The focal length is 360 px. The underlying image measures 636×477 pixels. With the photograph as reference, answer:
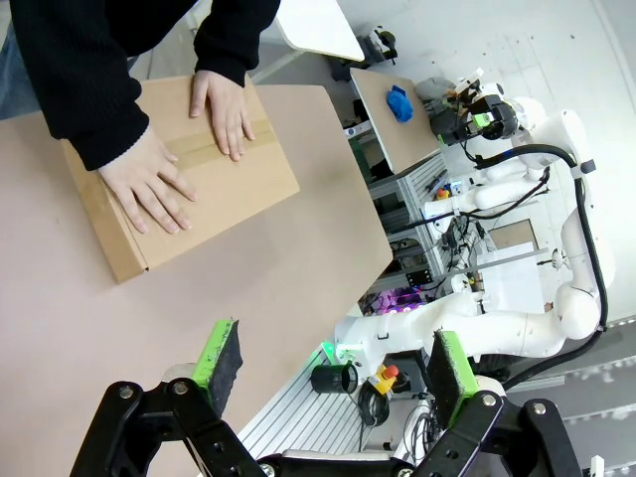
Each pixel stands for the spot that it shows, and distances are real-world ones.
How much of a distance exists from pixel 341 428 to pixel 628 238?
3.220 meters

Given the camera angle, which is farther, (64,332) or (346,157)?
(346,157)

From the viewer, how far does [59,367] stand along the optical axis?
14.08 inches

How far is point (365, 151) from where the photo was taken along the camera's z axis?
2532 mm

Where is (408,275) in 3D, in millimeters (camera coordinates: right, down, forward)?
(524, 184, 2035)

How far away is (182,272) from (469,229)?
88.47 inches

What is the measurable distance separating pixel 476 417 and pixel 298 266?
2.287 ft

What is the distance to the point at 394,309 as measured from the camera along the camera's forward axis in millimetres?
2367

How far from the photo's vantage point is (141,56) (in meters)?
1.466

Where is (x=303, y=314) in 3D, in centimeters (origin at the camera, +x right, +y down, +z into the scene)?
(-3.1, 14.9, 75.0)

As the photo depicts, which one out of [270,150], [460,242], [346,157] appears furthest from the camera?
[460,242]

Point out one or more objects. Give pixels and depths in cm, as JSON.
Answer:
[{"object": "box", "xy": [230, 199], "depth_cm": 53.2}]

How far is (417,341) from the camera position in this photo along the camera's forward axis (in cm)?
90.2

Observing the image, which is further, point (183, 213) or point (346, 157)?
point (346, 157)

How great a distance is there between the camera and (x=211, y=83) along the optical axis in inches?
19.96

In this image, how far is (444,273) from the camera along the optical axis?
1904 mm

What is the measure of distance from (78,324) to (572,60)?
11.330 feet

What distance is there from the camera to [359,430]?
1009mm
